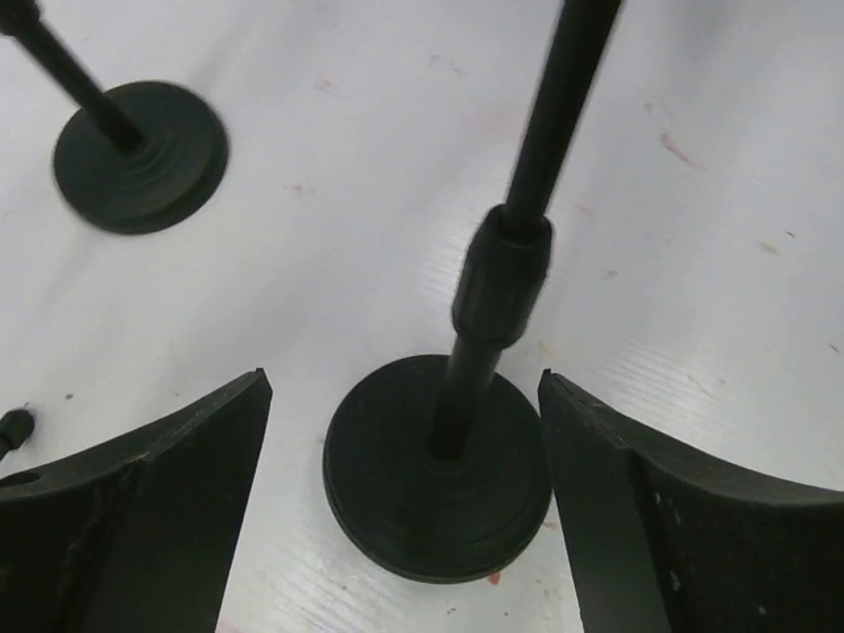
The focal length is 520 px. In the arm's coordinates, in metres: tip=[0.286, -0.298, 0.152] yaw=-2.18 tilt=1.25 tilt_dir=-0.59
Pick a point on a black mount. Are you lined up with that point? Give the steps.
Black mount: pixel (438, 484)
Where the gripper would land if lowered straight down: (424, 445)
Offset right in the picture ≈ 0.007 m
Offset up in the picture ≈ -0.018 m
Picture right, in the arm's axes = (cos(yaw), sin(yaw)) = (cos(-2.18), sin(-2.18)) = (-0.572, -0.820)
Picture up, in the arm's axes = (-sin(yaw), cos(yaw)) = (0.820, -0.572)
Move = offset right · picture right + offset up · picture up = 0.007 · (-0.572, -0.820) + (-0.018) · (0.820, -0.572) = (-0.019, 0.005) m
Goal = tip + move = (0.286, -0.298) + (-0.019, 0.005) = (0.267, -0.293) m
Distance to move = √((-0.019)² + 0.005²) = 0.01965 m
Lined up (within 0.02 m)? 0.01965 < 0.02, so yes
